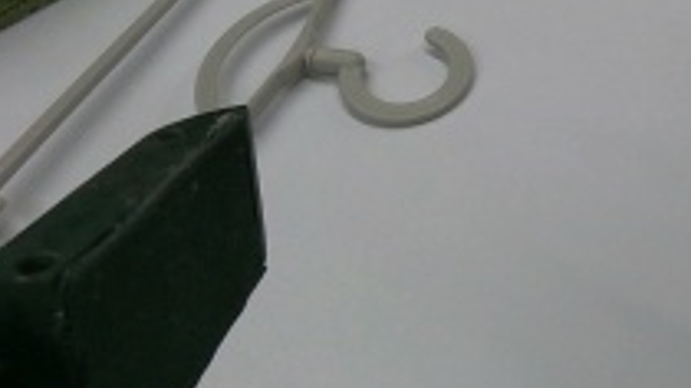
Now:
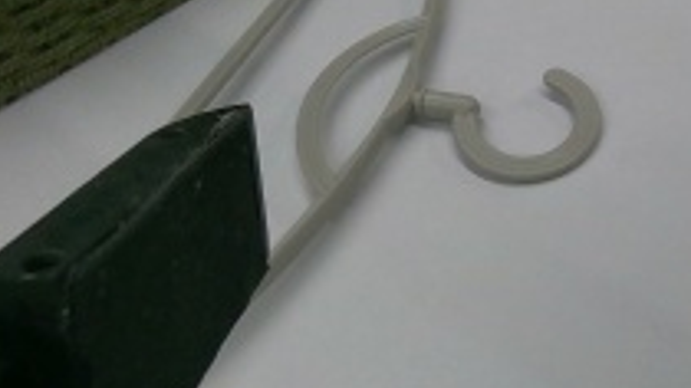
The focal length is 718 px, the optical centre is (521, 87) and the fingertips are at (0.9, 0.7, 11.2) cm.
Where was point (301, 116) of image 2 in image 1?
[201, 74]
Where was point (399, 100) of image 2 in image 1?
[292, 56]
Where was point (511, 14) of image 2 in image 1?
out of view
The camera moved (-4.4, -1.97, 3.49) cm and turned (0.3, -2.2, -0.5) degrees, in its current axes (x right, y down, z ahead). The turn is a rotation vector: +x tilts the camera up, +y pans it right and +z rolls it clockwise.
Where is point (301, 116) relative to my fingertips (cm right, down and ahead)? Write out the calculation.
In image 1: (201, 74)
Lens distortion: small
With the camera's turn undone = (201, 74) rotated by (-0.3, 2.2, 0.5) degrees = (234, 75)
Parallax in x = 234 − 301 = -67 px
Pixels from centre = 234 − 521 = -287 px
Depth = (focal length × move right − pixels from centre × move ahead) / parallax = (718 × (-4.4) − (-287) × 3.49) / (-67) = (-3159.2 − (-1001.63)) / (-67) = -2157.57 / (-67) = 32.2 cm
Right of the camera = (x − centre x) × depth / focal length = (301 − 521) × 32.2 / 718 = -9.9 cm
Down from the camera = (y − centre y) × depth / focal length = (116 − 87) × 32.2 / 718 = 1.3 cm
Offset = (right, down, depth) − fingertips = (-9.9, 1.3, 32.2) − (0.9, 0.7, 11.2) = (-10.8, 0.6, 21.0) cm
Would the fingertips close on that exact spot? no
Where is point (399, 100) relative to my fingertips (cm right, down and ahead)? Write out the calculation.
In image 1: (292, 56)
Lens distortion: small
With the camera's turn undone = (292, 56) rotated by (-0.3, 2.2, 0.5) degrees = (322, 58)
Parallax in x = 322 − 399 = -77 px
Pixels from centre = 322 − 521 = -199 px
Depth = (focal length × move right − pixels from centre × move ahead) / parallax = (718 × (-4.4) − (-199) × 3.49) / (-77) = (-3159.2 − (-694.51)) / (-77) = -2464.69 / (-77) = 32.0 cm
Right of the camera = (x − centre x) × depth / focal length = (399 − 521) × 32.0 / 718 = -5.4 cm
Down from the camera = (y − centre y) × depth / focal length = (100 − 87) × 32.0 / 718 = 0.6 cm
Offset = (right, down, depth) − fingertips = (-5.4, 0.6, 32.0) − (0.9, 0.7, 11.2) = (-6.3, -0.1, 20.8) cm
Would the fingertips close on that exact spot? no
